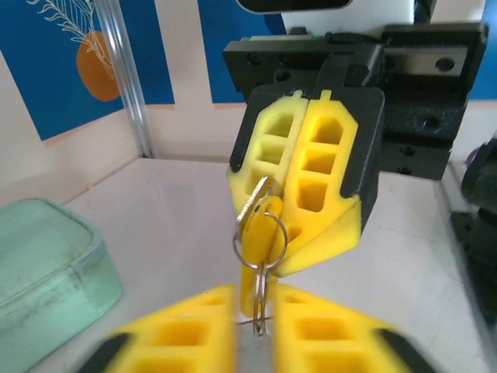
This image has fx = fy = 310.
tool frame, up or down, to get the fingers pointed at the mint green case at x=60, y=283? down
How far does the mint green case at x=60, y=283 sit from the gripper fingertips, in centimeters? 30.7 cm
